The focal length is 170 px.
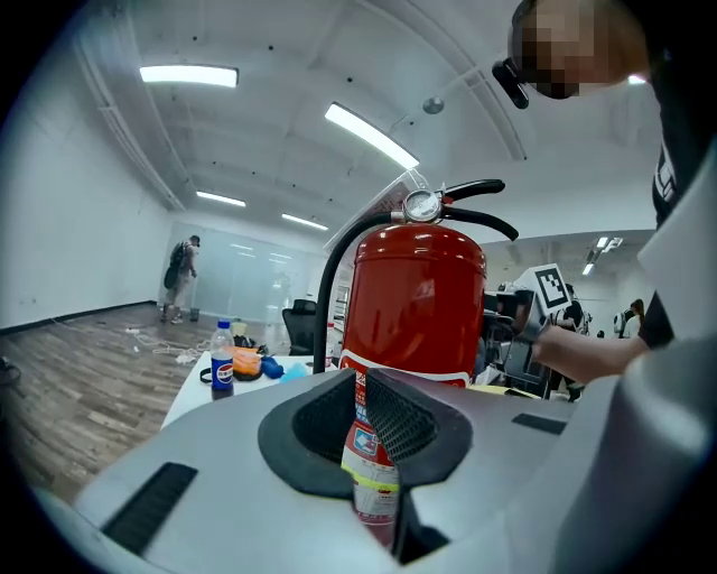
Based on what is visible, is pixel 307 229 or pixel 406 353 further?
pixel 307 229

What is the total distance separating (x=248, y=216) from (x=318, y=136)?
10.965 ft

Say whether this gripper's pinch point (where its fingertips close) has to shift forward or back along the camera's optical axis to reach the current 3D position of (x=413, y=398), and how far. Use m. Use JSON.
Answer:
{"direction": "back", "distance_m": 0.042}

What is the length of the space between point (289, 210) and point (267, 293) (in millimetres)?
2608

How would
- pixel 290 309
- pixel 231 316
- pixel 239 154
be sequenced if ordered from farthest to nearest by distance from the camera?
pixel 231 316, pixel 239 154, pixel 290 309

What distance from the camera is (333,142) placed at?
8.181 ft

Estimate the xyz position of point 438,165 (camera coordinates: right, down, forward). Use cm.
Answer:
(143.8, -220.4, 251.9)

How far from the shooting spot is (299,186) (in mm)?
3849

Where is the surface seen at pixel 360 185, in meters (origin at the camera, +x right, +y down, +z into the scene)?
(0.019, -2.373, 3.622)

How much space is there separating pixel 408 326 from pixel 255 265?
17.372 feet

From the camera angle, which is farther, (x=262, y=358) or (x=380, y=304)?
(x=262, y=358)

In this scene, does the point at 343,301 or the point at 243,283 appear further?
the point at 343,301

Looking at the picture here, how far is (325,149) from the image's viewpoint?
2664mm

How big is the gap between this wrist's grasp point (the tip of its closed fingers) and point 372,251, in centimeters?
8.4

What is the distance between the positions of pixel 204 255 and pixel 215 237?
0.598 meters

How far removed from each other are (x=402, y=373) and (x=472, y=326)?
6.1 centimetres

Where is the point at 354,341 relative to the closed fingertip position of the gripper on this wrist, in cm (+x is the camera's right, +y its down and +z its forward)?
(-1.2, -1.0, 2.0)

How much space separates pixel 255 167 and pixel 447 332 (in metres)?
4.803

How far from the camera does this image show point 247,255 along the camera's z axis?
4.292 m

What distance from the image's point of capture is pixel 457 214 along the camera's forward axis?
6.09 inches

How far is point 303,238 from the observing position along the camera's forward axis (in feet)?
17.541

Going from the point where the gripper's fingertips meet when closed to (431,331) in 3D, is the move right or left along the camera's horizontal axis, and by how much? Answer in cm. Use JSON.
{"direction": "right", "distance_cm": 3.9}

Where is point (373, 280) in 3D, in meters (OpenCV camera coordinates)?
(0.011, -0.004, 0.127)

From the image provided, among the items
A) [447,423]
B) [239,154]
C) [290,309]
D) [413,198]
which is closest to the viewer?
[447,423]

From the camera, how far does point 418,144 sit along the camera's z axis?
219.6cm

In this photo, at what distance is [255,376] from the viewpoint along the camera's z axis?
20.19 inches

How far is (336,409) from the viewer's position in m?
0.080
